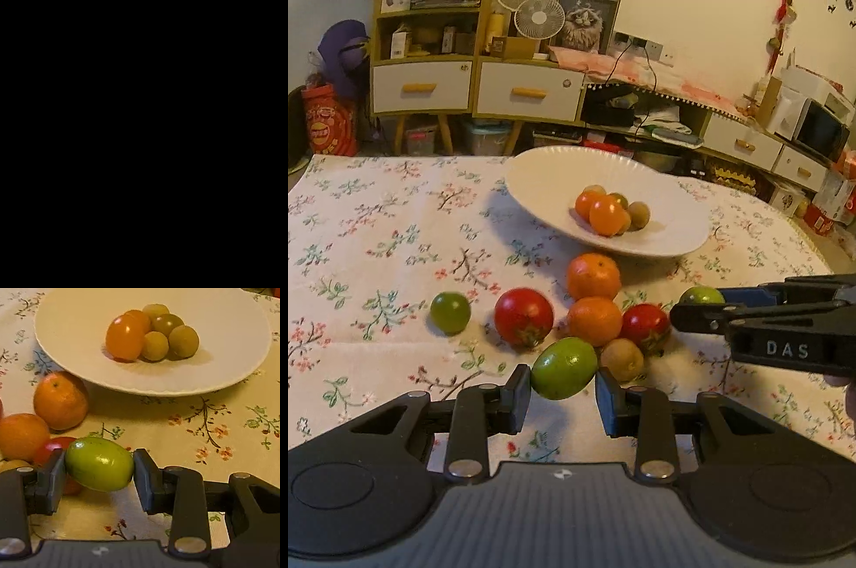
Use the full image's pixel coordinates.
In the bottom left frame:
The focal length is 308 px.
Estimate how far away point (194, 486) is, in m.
0.08
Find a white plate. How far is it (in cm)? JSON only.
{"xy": [225, 351], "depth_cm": 24.6}
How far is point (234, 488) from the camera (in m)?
0.08
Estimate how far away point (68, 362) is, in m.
0.22
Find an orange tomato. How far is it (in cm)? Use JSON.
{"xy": [126, 337], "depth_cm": 24.4}
